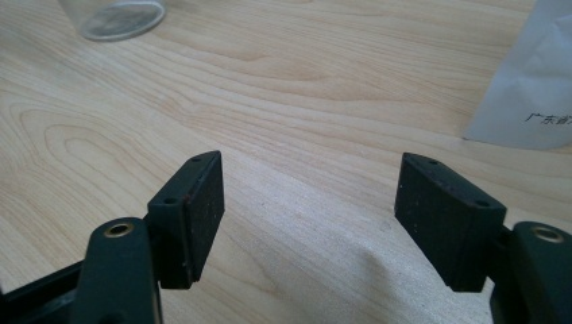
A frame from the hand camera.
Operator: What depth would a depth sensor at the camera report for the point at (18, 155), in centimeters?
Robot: 16.5
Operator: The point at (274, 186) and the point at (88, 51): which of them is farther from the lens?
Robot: point at (88, 51)
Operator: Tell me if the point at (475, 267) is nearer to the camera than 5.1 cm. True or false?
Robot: False.
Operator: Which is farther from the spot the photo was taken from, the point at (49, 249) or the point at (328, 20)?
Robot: point at (328, 20)
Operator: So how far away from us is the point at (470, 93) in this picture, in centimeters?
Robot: 17.6
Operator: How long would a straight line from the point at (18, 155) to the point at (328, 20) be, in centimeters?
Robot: 23.3
